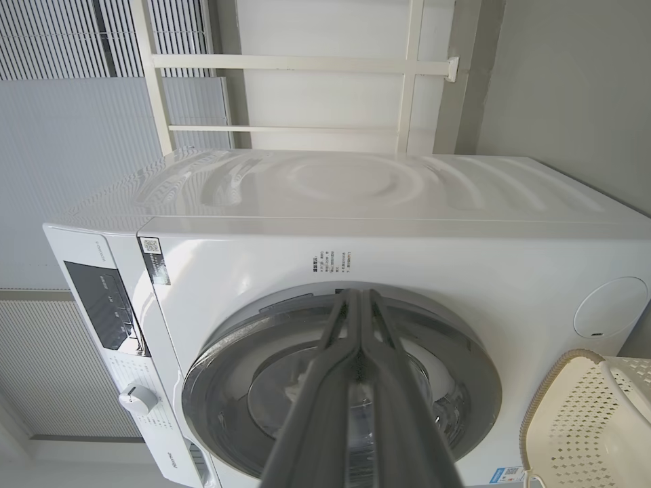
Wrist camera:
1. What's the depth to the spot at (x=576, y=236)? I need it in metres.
Depth: 0.365 m.
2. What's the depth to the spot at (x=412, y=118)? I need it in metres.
Depth: 1.092 m.
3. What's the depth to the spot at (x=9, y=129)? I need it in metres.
Depth: 1.153 m.
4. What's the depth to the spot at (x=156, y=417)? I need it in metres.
Depth: 0.557 m.
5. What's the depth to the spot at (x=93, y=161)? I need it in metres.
Depth: 1.194 m.
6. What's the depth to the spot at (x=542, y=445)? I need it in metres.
Depth: 0.510 m.
